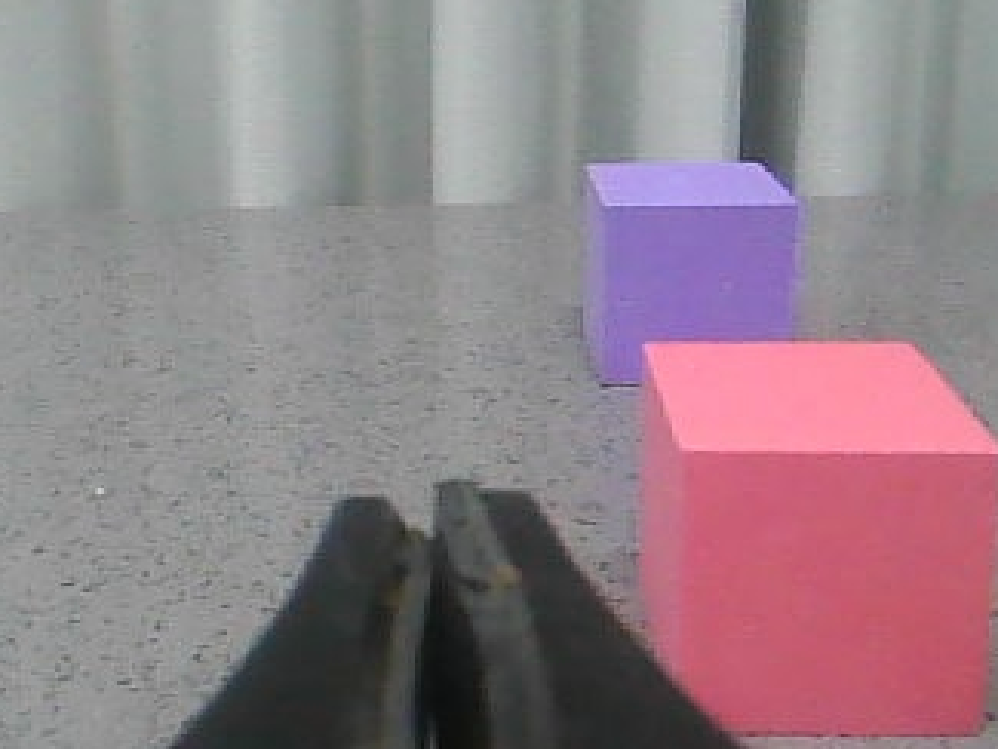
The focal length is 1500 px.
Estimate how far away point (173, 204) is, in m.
0.740
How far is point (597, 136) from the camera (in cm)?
74.5
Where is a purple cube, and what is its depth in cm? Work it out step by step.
Location: (692, 240)
Opposite edges: (584, 273), (796, 273)
Apparent size = 796 − 584 = 212 px
Physical size ≈ 6.6 cm
Depth = focal length × physical size / apparent size = 1500 × 6.6 / 212 = 46.7 cm
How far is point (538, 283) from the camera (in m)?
0.593
